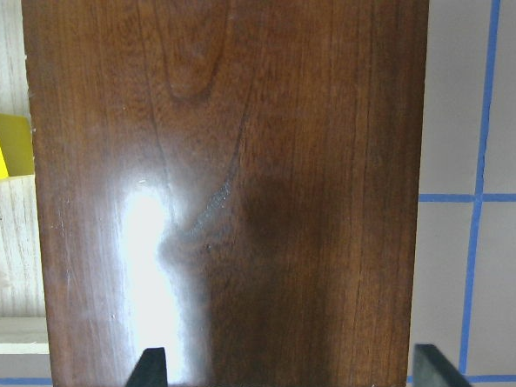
Q1. in gripper frame, up/down to the block at (2,148) in cm? Reply in plain English.
A1. I'd say 8.8 cm up.

Q2. what's the forward distance to the block at (2,148) from the fingertips along the tool axis
Measure in cm. Reply in plain English.
A2. 15.7 cm more.

Q3. On which side, left or right, of the fingers is the block at (2,148)? Reply in plain English.
A3. The answer is left.

